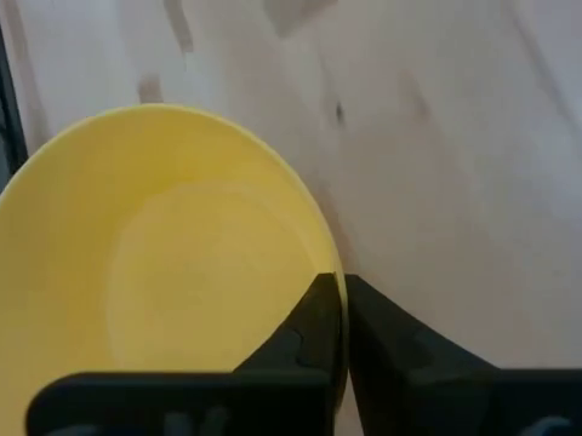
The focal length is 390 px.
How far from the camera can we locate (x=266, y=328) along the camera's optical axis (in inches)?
5.35

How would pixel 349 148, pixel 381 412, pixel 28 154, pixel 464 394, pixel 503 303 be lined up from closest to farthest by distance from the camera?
1. pixel 464 394
2. pixel 381 412
3. pixel 503 303
4. pixel 349 148
5. pixel 28 154

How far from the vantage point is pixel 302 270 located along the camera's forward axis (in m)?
0.13

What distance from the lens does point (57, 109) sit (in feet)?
0.83

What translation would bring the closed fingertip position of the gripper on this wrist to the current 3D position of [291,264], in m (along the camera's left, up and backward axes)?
(0.013, 0.004, -0.024)

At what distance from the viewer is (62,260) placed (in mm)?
138

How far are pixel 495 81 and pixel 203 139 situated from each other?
113 mm

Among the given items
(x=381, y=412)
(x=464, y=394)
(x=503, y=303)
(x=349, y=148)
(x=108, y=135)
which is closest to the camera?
(x=464, y=394)

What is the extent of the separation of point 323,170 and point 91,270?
0.331 feet

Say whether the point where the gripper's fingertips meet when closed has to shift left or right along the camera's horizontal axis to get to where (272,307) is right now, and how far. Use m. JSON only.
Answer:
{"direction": "left", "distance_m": 0.020}

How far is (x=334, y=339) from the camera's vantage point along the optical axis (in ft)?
0.23

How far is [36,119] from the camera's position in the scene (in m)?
0.26

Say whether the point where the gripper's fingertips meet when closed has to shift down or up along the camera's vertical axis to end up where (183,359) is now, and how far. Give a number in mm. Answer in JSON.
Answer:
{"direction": "down", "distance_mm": 32}

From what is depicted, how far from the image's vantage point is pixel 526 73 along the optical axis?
14.5 cm

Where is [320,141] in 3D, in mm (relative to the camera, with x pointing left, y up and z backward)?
(-13, 35, -177)

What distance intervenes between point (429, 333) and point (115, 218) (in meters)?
0.12

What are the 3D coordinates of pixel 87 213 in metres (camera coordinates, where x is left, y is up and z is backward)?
(0.071, 0.002, -0.138)

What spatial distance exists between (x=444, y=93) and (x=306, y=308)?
117 millimetres

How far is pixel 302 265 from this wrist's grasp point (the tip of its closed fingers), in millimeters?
25

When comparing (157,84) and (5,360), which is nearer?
(5,360)

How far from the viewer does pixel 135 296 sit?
148 mm

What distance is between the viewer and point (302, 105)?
0.18 meters

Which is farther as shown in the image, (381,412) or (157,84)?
(157,84)

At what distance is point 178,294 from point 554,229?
0.14m

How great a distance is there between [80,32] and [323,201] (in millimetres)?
200

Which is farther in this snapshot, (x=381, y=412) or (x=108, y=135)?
(x=108, y=135)

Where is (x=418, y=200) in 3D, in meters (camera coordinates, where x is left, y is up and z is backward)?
(-0.052, 0.007, -0.158)
